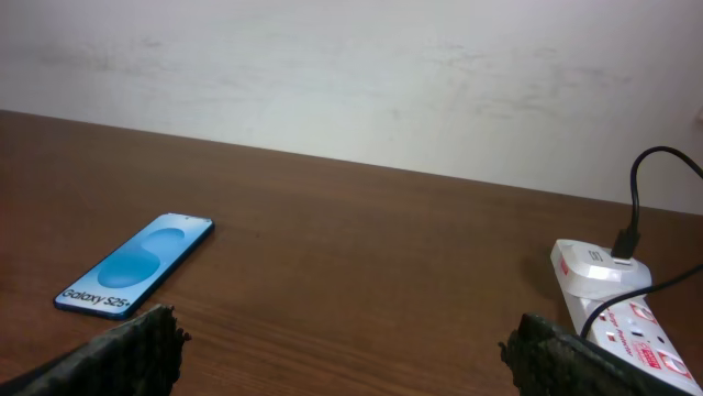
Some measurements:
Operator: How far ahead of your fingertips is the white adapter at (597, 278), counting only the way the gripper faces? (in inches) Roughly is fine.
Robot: 7 in
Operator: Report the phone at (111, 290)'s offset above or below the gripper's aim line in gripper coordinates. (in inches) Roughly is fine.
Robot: Down 6 in
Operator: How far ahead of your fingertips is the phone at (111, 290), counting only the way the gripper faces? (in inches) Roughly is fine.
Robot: 7 in
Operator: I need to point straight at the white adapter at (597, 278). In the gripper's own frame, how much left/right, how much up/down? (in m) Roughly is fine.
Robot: Right 0.22 m, down 0.13 m
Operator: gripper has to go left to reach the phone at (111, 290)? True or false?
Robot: True
